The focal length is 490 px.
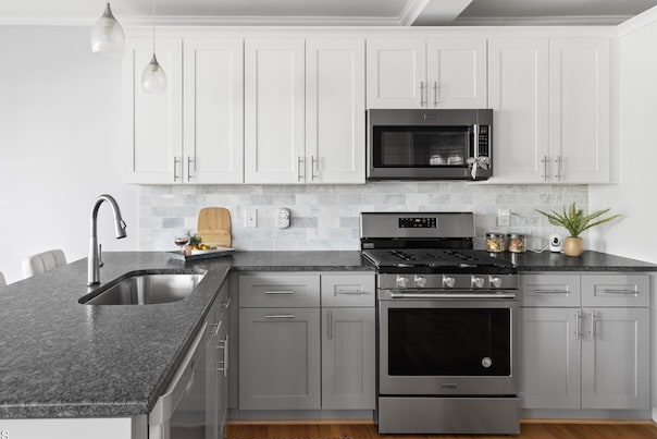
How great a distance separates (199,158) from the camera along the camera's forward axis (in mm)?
2995

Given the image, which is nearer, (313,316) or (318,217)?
(313,316)

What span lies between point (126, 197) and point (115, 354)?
240cm

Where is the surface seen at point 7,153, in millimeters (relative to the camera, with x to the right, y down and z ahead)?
(-2195, -453, 3303)

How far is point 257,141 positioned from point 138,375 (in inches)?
83.6

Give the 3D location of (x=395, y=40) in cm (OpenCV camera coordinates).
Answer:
(41, -110, 301)

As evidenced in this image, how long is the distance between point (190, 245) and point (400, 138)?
57.1 inches

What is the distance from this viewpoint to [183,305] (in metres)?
1.66

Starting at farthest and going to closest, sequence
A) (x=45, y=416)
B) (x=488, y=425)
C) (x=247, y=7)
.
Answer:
(x=247, y=7)
(x=488, y=425)
(x=45, y=416)

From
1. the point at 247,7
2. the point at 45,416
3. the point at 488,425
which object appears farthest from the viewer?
the point at 247,7

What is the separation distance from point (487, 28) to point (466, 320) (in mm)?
1777

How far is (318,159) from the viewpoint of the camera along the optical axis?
301 cm

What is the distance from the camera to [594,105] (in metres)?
3.06

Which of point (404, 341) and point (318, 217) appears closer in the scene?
point (404, 341)

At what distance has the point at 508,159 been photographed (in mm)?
3056

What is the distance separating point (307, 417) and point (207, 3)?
2616 millimetres

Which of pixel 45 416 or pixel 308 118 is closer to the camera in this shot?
pixel 45 416

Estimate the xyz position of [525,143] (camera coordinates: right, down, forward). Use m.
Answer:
(1.23, -0.47, 3.06)

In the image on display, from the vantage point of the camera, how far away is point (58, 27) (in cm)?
330

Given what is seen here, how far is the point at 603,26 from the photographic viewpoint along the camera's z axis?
3084mm

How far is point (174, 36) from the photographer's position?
116 inches

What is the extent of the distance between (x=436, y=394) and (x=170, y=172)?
2.02 m

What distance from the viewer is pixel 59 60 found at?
10.9 feet
